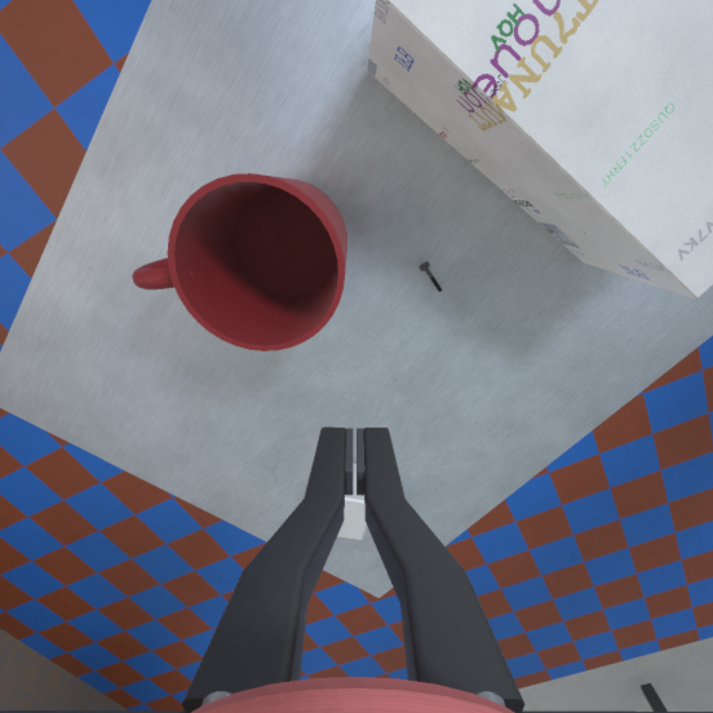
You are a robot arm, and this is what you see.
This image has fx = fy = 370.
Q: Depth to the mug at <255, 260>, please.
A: 25 centimetres
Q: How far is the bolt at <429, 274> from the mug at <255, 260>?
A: 12 centimetres
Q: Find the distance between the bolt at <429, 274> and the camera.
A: 25 centimetres
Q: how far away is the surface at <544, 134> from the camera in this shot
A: 14 centimetres
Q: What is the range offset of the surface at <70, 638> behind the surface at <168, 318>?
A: 16 centimetres
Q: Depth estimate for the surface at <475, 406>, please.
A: 30 centimetres
